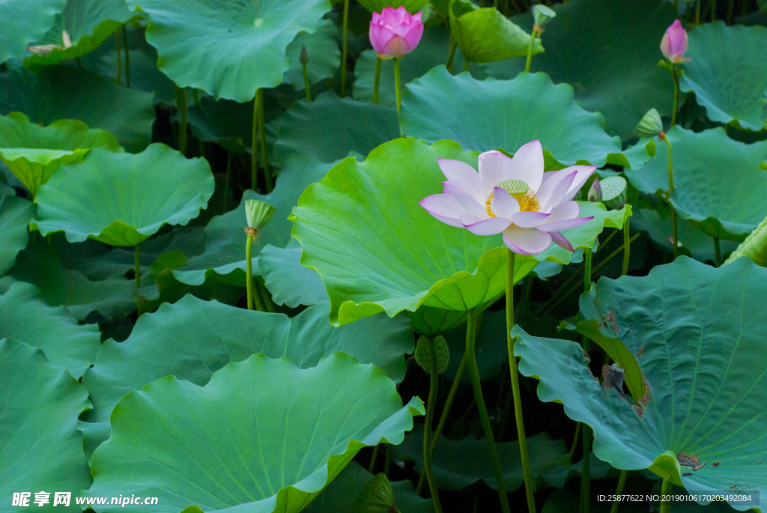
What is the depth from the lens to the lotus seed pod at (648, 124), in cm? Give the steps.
Opposite edges: (651, 108), (651, 137)
Physical size across the view ~ 4.4 cm
Size in pixels = 137 - 108 = 29 px
Focal length ~ 3570 px
Distance = focal length * physical size / size in pixels = 3570 * 4.4 / 29 = 541.7 cm
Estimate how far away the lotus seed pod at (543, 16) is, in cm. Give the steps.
Opposite edges: (533, 14), (556, 14)
Physical size across the view ~ 3.6 cm
Size in pixels = 556 - 533 = 23 px
Distance = focal length * physical size / size in pixels = 3570 * 3.6 / 23 = 558.8 cm
